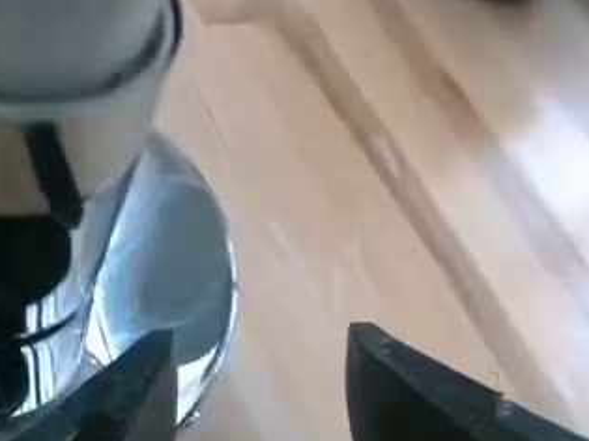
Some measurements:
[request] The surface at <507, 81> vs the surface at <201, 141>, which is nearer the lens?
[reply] The surface at <201, 141>.
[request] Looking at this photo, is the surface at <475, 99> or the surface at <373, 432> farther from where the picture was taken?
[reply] The surface at <475, 99>.
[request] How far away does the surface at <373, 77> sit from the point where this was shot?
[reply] 22.2 centimeters.
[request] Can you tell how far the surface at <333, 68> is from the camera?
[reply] 21.6 centimeters.
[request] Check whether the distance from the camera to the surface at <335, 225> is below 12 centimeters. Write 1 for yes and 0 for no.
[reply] 0
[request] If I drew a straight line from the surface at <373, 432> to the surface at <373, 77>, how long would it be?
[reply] 15.3 centimeters.
